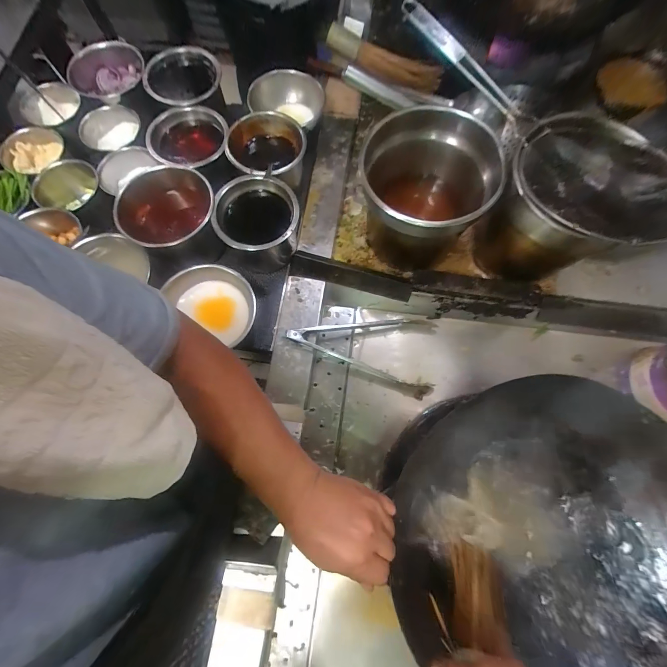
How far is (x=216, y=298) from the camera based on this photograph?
61.3 centimetres

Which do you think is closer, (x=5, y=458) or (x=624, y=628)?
(x=5, y=458)

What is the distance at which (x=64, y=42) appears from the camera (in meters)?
1.04

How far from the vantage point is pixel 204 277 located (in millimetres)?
600

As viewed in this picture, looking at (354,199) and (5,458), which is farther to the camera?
(354,199)

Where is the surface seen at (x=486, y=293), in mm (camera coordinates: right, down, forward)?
(308, -80, 636)

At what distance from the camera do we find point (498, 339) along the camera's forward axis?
0.64m

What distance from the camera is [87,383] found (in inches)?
6.73

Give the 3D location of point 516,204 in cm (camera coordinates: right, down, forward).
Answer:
(30.4, -21.5, 52.6)

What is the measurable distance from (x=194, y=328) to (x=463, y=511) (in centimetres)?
45.4

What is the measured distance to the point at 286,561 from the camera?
54.3 centimetres

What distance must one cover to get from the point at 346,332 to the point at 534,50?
0.87 m

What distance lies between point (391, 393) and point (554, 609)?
0.38 meters

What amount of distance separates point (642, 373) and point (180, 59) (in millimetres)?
1182

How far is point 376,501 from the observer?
1.119ft

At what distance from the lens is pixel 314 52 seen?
0.87 m

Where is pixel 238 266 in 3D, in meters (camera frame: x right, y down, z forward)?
(-0.193, -0.135, 0.640)

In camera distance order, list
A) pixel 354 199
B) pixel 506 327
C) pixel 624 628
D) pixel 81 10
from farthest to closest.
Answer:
pixel 81 10, pixel 354 199, pixel 506 327, pixel 624 628

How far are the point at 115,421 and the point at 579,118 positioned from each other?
2.433 ft

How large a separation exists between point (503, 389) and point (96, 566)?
1.487 ft

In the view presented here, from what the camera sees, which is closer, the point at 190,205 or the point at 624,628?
the point at 624,628

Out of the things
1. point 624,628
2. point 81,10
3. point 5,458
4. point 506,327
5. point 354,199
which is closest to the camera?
point 5,458

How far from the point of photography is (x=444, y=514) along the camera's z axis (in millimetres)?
467
